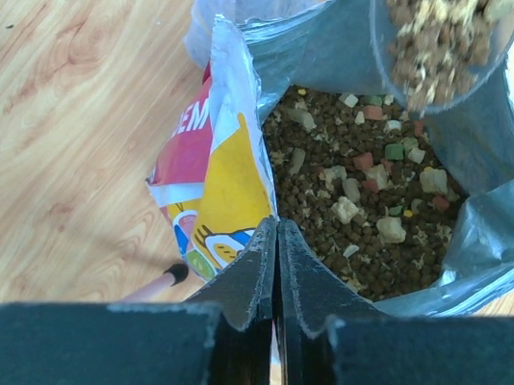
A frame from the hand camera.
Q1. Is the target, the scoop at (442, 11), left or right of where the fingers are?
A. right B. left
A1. A. right

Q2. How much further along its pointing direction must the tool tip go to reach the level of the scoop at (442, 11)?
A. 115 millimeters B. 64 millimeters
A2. B. 64 millimeters

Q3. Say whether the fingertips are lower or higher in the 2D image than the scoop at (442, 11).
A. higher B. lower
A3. B. lower

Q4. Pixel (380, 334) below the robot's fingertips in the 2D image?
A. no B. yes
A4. B. yes

